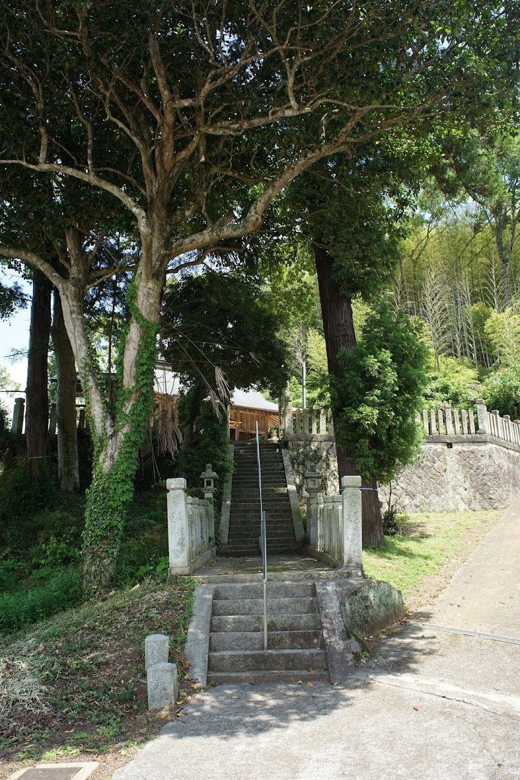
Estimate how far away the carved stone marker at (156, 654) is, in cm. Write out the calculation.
Opposite edges: (147, 635), (147, 671)
Real span across the view ≈ 35.1 cm
Span in pixels = 671 - 635 = 36 px
Focal length ≈ 600 px
Depth = focal length · real span / span in pixels = 600 · 35.1 / 36 = 585.0 cm
